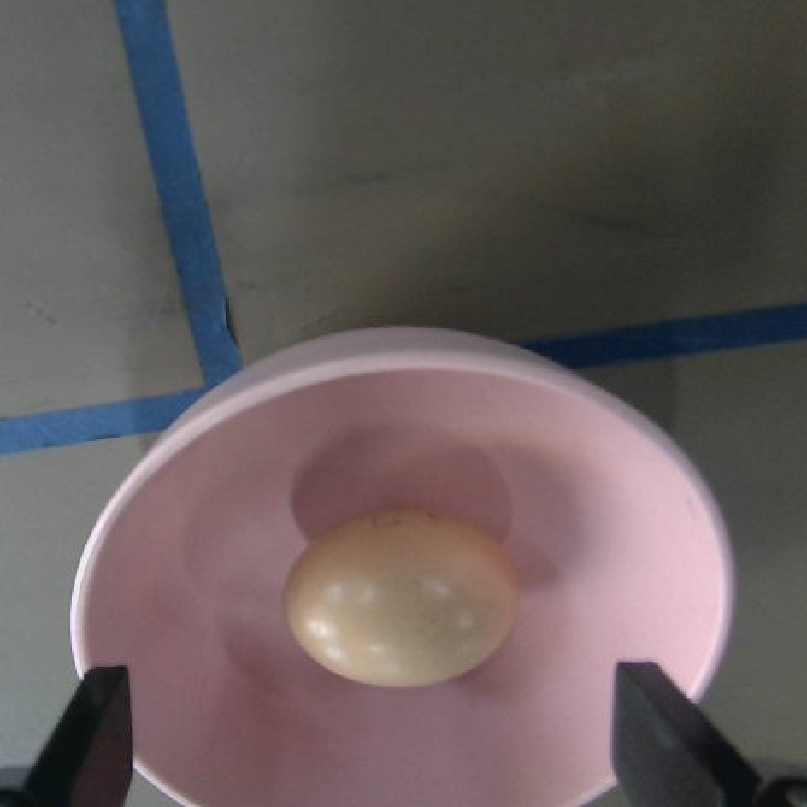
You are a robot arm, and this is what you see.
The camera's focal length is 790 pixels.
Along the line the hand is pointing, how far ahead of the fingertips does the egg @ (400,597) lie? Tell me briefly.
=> Approximately 2.4 cm.
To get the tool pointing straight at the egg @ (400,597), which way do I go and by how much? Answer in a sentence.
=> You'd go 1.0 cm to the right and 0.9 cm up.
